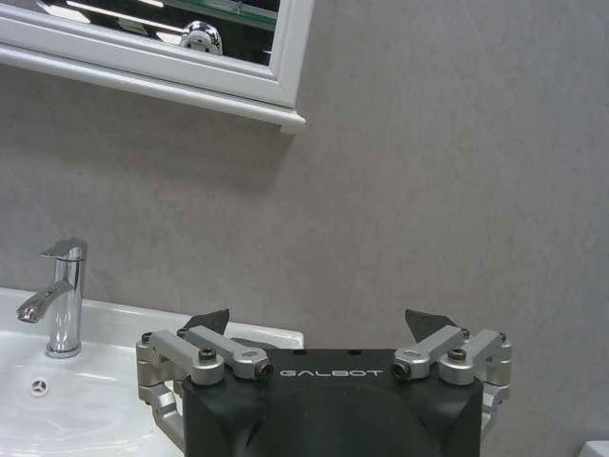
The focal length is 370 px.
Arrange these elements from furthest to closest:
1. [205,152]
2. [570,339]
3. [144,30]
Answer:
[570,339] > [205,152] > [144,30]

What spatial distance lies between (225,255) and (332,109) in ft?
1.072

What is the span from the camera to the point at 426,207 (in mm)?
697

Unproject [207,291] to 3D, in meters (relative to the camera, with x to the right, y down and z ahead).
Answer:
(-0.167, 0.113, 0.685)

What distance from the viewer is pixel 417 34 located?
0.644 metres

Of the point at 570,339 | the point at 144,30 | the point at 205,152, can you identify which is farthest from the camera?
the point at 570,339

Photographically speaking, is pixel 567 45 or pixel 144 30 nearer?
pixel 144 30

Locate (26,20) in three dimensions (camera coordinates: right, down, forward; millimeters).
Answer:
(-360, -280, 486)

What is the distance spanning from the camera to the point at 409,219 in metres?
0.698

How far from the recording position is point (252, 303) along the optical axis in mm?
699

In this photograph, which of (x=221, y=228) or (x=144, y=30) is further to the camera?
(x=221, y=228)

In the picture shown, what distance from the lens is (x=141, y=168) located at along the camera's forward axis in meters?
0.636

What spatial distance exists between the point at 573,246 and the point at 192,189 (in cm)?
75.4

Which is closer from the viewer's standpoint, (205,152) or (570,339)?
(205,152)

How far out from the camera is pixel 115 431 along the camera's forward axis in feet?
1.813

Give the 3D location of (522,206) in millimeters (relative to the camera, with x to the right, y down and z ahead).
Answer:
(440, -48, 711)

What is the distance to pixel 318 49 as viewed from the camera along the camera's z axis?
2.082 feet

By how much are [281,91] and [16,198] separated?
483 mm

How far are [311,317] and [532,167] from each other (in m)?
0.516

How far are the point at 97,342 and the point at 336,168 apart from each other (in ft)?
1.715

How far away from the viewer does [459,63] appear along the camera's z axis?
659 mm

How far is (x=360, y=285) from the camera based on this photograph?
28.13 inches

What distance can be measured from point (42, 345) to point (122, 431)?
0.203 meters
